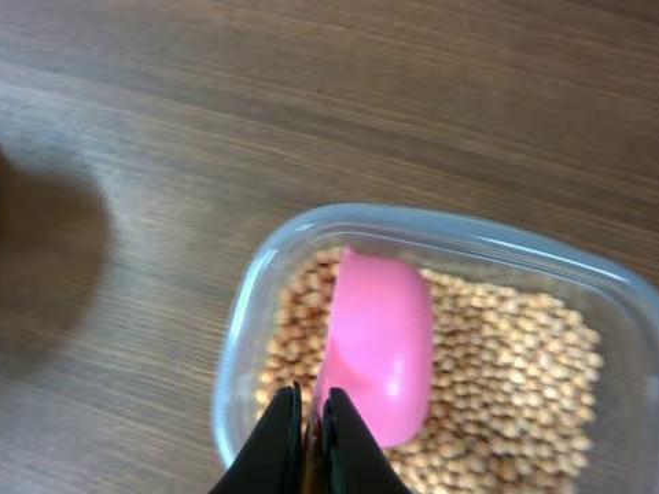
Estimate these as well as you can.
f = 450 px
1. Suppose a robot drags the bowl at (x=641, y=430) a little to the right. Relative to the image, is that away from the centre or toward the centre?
Away from the centre.
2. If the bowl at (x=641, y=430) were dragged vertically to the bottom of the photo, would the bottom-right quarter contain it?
Yes.
